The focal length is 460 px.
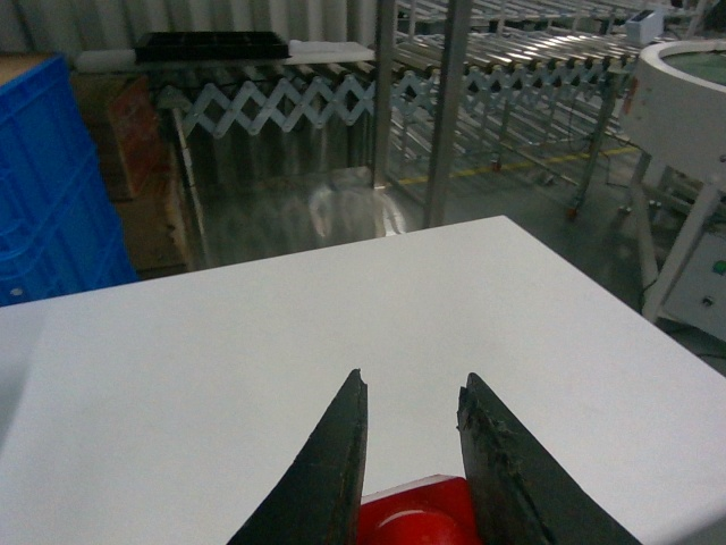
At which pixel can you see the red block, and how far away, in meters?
(414, 517), 0.085 meters

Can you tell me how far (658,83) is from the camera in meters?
1.467

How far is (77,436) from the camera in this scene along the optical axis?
0.404 meters

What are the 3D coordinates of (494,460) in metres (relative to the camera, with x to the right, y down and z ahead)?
(0.021, 0.030, 0.077)

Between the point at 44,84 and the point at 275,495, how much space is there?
791 mm

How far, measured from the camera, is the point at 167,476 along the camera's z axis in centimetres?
37.5

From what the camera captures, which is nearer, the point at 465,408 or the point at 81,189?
the point at 465,408

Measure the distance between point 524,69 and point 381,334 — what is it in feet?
5.660

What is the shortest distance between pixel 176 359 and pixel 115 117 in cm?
60.7

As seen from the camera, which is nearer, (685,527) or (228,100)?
(685,527)

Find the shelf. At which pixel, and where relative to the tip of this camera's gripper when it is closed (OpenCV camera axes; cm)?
[448,102], offset (15.9, -40.9, 86.5)

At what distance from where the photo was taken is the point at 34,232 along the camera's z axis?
56.1 centimetres

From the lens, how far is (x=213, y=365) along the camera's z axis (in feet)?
1.579

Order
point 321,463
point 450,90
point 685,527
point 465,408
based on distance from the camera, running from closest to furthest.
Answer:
point 321,463
point 465,408
point 685,527
point 450,90

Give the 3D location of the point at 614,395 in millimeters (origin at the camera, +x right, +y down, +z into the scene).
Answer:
(249, 114, 461)

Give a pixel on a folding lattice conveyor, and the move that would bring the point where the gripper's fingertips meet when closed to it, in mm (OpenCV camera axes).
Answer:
(285, 102), offset (-272, -585, 1304)

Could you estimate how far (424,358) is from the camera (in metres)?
0.497

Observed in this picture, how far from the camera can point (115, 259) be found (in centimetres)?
83.3

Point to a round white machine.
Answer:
(692, 92)

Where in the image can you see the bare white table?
(228, 363)

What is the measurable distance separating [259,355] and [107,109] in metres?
0.635

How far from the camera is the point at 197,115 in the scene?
51.68 inches
